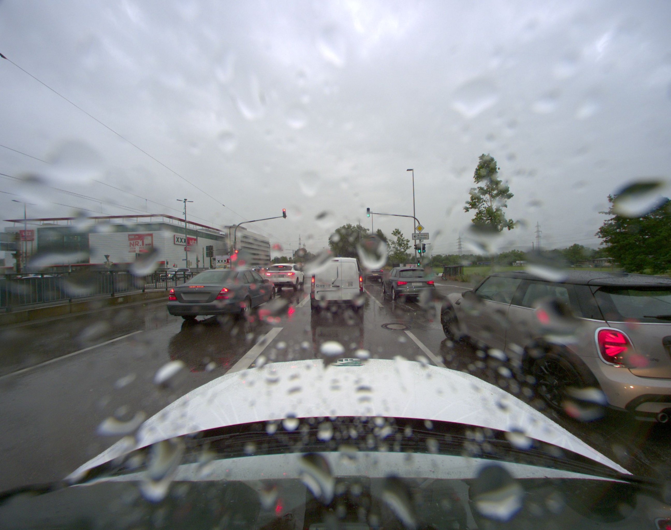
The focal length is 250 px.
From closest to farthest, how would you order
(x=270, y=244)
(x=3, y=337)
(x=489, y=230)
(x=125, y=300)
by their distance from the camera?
(x=3, y=337), (x=125, y=300), (x=270, y=244), (x=489, y=230)

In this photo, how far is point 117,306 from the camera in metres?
9.03

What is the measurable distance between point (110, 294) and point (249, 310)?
6714 millimetres

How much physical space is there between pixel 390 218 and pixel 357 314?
56.6 feet

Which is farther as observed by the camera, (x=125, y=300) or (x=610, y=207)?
(x=610, y=207)

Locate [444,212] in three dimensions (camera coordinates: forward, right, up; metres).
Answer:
(22.16, 9.18, 4.48)

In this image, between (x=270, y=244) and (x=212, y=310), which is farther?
(x=270, y=244)

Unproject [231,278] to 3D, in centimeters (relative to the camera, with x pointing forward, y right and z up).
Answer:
(649, -280, -38)

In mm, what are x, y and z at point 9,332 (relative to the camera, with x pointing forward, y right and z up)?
(5865, -7736, -1602)

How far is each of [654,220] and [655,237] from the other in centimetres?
301

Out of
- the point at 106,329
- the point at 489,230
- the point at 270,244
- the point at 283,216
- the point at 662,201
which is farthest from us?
the point at 662,201

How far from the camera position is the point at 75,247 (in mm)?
19206

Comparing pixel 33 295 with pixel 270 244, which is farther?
pixel 270 244

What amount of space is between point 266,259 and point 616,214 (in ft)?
141

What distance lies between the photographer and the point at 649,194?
29.2m

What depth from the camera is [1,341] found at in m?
5.99

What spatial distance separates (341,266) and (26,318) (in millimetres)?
8466

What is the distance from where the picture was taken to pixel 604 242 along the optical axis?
101ft

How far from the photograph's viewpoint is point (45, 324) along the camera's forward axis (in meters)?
6.63

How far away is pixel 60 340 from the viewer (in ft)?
24.4

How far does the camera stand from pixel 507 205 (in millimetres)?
17188

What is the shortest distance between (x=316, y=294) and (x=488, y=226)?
1449 centimetres

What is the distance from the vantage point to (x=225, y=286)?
6341mm
